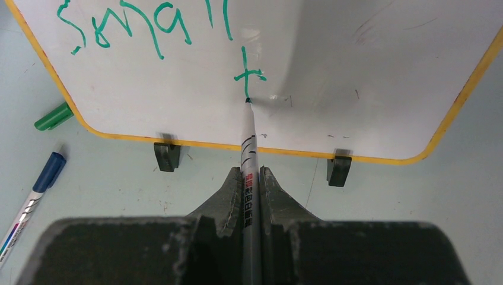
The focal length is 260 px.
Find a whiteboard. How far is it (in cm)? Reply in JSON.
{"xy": [353, 78], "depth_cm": 16.5}
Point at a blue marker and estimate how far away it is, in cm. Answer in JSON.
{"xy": [56, 161], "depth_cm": 25.2}
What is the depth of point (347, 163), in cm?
20.6
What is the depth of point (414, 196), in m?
0.23
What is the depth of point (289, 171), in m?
0.24
